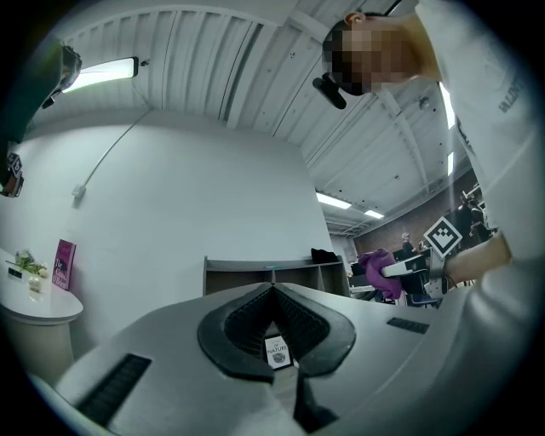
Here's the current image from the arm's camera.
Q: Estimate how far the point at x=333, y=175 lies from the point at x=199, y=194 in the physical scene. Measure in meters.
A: 2.31 metres
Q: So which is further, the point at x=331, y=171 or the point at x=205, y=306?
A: the point at x=331, y=171
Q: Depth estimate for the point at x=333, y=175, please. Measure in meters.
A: 2.25 metres
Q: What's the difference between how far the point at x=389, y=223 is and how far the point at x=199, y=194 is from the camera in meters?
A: 3.19 metres
